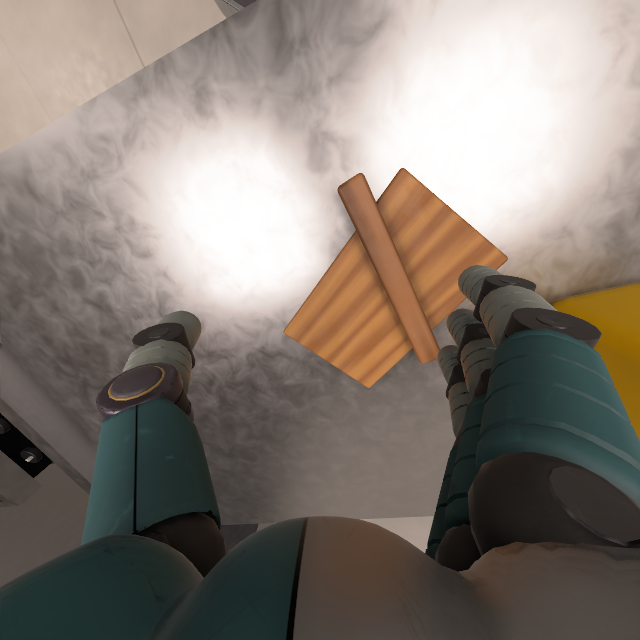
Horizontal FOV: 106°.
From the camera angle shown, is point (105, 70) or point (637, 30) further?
point (105, 70)

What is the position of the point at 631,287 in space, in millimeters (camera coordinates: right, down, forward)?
(539, -56, 412)

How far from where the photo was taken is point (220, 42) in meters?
0.37

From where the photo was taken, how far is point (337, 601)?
0.090ft

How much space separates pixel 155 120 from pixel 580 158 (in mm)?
709

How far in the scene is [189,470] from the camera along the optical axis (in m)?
0.09

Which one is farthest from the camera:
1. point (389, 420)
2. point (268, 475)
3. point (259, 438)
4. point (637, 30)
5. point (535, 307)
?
point (268, 475)

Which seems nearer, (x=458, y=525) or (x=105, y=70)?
(x=458, y=525)

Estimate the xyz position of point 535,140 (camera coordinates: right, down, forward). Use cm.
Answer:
(33.8, -28.1, 37.3)

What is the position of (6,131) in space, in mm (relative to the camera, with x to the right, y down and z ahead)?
(-1665, -1001, 1265)

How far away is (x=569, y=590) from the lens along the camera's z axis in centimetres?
3.2

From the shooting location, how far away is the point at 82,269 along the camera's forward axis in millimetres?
560

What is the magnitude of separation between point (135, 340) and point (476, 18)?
1.870ft

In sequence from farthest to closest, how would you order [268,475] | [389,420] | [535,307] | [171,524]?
[268,475], [389,420], [535,307], [171,524]

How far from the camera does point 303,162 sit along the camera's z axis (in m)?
0.42

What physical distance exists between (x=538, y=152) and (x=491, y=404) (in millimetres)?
516

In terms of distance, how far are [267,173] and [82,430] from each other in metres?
1.05

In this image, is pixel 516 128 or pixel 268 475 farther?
pixel 268 475

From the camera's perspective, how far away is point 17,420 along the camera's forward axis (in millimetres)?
706

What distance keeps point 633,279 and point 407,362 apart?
1.406ft

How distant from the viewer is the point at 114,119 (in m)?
0.42

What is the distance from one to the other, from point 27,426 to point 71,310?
428 mm

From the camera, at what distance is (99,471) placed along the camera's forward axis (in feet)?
0.28
